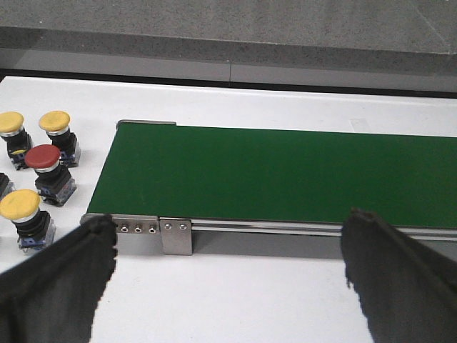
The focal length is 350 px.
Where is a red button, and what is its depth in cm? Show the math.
Pixel: (43, 156)
Edge pixels: (26, 156), (59, 156)
Size in pixels = 59 - 26 = 33 px
True size ~ 3.7 cm
Depth = focal length * true size / size in pixels = 350 * 3.7 / 33 = 39.2 cm
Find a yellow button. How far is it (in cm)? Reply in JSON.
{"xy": [21, 203], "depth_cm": 36.3}
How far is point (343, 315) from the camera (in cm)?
37.3
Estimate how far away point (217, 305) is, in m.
0.374
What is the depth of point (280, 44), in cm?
59.4
